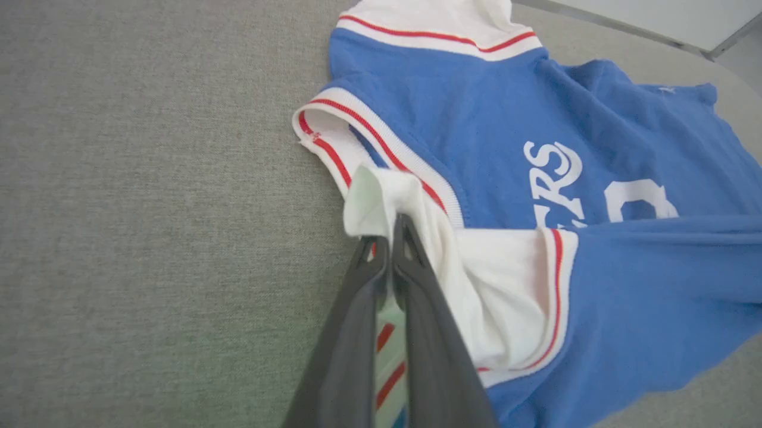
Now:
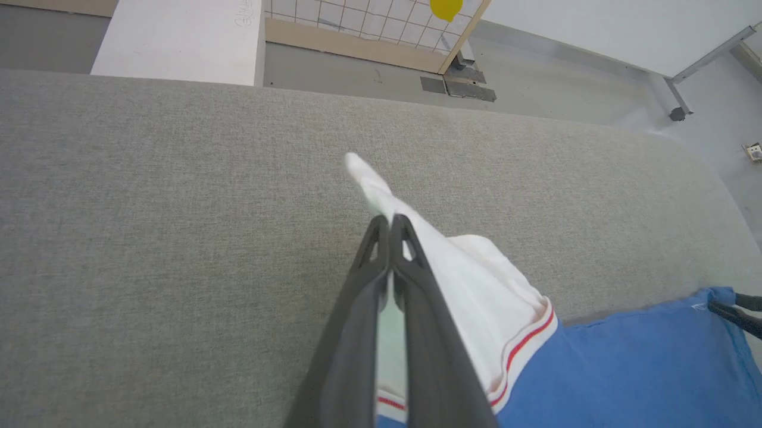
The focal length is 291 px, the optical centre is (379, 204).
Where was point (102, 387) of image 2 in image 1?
[182, 81]
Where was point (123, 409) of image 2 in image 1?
[197, 95]
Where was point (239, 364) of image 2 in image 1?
[287, 82]
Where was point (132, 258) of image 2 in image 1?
[206, 16]
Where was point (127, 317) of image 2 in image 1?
[202, 46]
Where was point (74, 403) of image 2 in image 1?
[160, 88]
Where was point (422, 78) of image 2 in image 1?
hidden
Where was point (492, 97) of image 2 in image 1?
hidden
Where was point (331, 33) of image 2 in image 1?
out of view
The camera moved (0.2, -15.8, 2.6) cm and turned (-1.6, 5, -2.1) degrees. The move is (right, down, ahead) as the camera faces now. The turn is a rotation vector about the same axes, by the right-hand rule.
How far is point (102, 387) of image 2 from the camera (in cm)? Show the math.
Match in image 1: (182, 81)
Lens distortion: too large to triangulate
Estimated depth ~ 11.9 cm
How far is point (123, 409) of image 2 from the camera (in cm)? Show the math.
Match in image 1: (197, 95)
Lens distortion: too large to triangulate
Estimated depth ~ 11.9 cm
